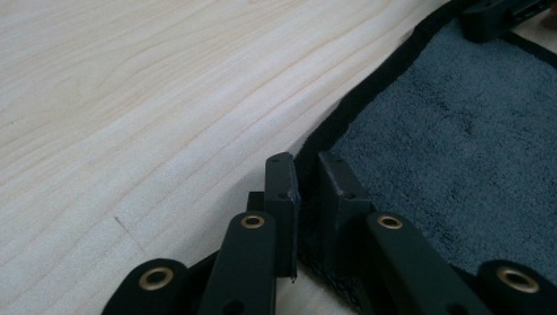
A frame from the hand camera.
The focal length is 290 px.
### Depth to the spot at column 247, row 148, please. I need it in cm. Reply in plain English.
Looks like 12.3cm.

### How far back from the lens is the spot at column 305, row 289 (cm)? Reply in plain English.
Around 9.2cm.

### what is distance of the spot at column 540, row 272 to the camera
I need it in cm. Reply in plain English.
8.9cm, roughly.

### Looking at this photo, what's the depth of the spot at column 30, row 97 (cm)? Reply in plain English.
Around 12.3cm.

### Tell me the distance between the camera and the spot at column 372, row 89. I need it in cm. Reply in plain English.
Somewhere near 13.3cm.

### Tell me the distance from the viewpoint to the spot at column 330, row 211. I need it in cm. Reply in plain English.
8.0cm.

